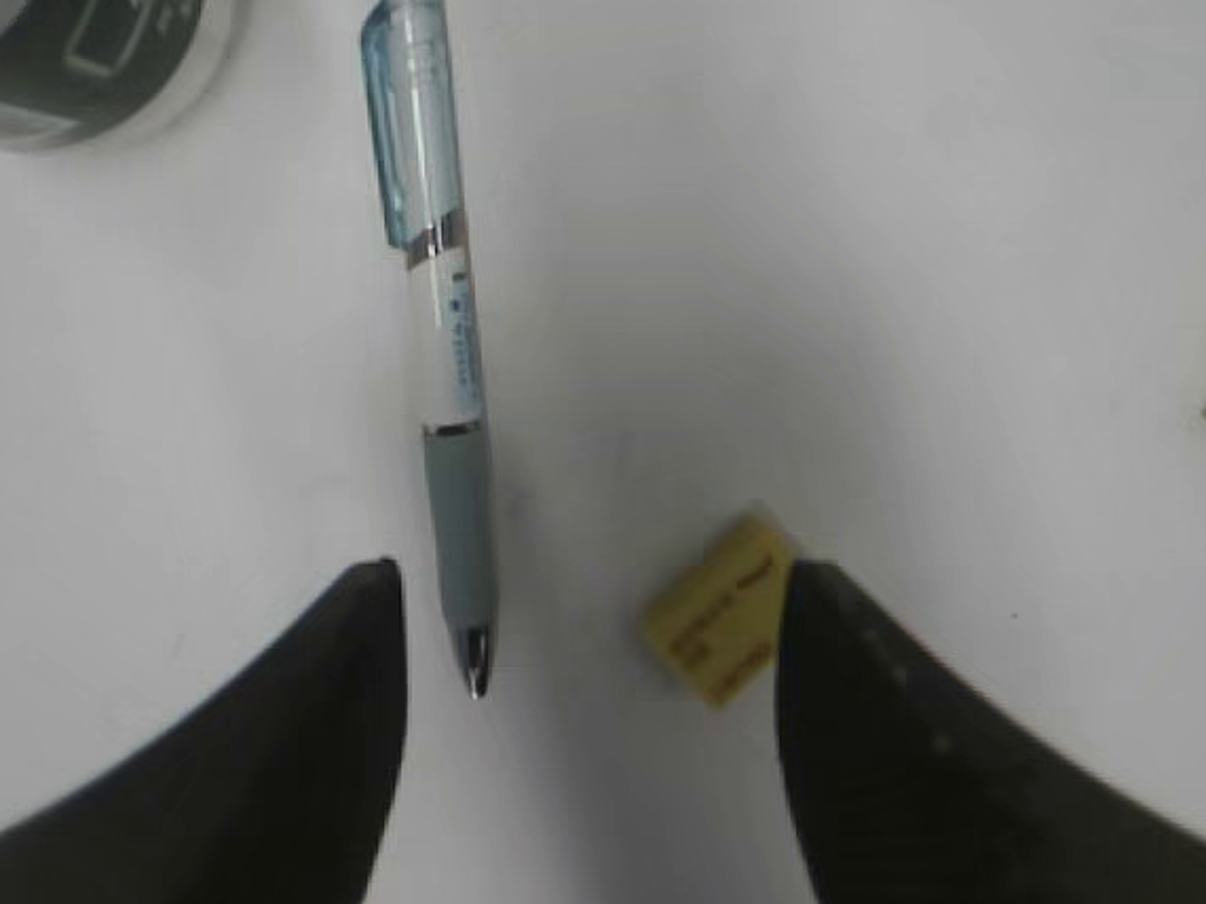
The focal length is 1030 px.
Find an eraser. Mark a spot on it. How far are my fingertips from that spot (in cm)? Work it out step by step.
Where the fingertips would meet: at (587, 629), depth ≈ 12.0 cm
Eraser: at (710, 628), depth ≈ 20.9 cm
Ahead = object depth - fingertip depth = 20.9 - 12.0 = 8.9 cm
Right of the fingertips ≈ 2.6 cm
Down from the fingertips ≈ 2.3 cm
Total distance = √(ahead² + right² + down²) = √(8.9² + 2.6² + 2.3²) = 9.6 cm
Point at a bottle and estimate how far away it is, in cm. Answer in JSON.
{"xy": [64, 17], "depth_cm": 13.3}
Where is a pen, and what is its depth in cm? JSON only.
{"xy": [406, 49], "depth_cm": 19.5}
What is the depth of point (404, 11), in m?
0.20
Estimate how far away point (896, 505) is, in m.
0.22
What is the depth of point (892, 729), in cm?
8.4
